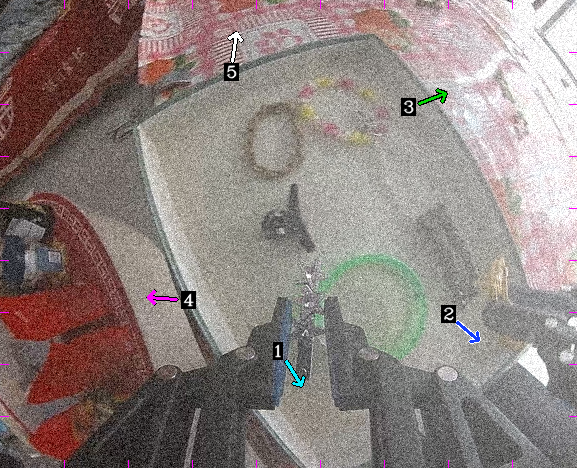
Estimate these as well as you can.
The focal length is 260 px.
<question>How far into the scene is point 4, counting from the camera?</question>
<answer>About 419 mm</answer>
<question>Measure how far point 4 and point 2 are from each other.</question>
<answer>About 496 mm</answer>
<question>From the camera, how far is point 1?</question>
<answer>About 153 mm</answer>
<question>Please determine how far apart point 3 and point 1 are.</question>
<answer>About 284 mm</answer>
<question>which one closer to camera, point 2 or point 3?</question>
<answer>Point 2</answer>
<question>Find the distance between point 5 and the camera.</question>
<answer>About 202 mm</answer>
